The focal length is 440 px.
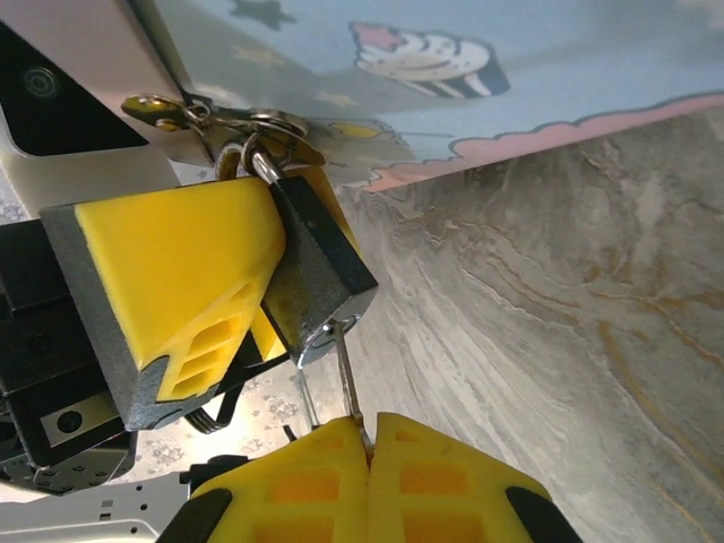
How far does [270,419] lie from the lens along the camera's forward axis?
0.743m

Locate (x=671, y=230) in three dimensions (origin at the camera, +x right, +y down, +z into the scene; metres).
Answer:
(0.053, -0.007, 0.076)

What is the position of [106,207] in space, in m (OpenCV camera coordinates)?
(-0.040, -0.010, 0.068)

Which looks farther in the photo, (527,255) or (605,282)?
(527,255)

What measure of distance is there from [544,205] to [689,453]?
60 mm

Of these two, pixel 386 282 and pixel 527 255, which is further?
pixel 386 282

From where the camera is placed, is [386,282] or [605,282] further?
[386,282]

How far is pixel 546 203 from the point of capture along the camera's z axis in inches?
4.27

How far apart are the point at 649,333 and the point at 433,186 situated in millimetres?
108

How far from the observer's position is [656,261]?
3.12 inches

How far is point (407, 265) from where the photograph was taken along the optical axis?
20.8 centimetres

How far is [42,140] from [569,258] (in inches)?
5.32

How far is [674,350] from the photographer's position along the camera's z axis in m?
0.077

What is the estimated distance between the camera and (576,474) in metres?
0.102

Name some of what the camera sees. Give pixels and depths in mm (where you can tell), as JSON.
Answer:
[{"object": "gold key", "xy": [153, 108]}, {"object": "thin pale rod", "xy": [348, 390]}, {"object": "padlock", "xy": [322, 273], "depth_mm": 82}, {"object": "ring", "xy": [250, 152]}]

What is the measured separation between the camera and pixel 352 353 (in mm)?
346

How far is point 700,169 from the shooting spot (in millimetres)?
70

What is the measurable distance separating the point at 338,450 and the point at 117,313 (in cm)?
4.3
